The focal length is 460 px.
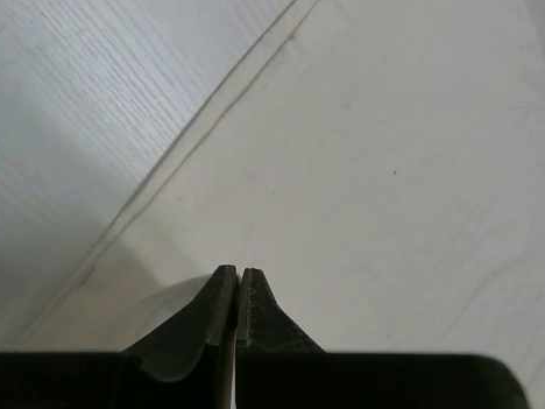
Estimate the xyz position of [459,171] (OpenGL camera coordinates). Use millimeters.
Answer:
(126, 22, -314)

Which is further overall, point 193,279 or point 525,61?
point 525,61

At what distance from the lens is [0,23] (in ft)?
0.520

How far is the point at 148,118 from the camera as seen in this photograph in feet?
0.633

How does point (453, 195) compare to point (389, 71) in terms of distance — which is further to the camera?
point (453, 195)

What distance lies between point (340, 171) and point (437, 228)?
0.327 feet

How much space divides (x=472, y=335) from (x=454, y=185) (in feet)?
0.433

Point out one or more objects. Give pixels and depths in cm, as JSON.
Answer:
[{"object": "cloth", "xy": [416, 176], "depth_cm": 29.1}]

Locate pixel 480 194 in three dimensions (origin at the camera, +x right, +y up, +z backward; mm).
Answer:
(149, 7, -332)

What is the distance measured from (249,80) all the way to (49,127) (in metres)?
0.090

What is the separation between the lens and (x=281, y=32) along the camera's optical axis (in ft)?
0.722

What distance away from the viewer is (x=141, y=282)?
204mm

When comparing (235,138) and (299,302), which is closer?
(235,138)

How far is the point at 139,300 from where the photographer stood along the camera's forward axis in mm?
205

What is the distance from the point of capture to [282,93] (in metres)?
0.227

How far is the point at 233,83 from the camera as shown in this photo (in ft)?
0.694

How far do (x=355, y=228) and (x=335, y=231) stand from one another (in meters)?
0.015

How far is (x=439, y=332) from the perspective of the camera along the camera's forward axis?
13.36 inches
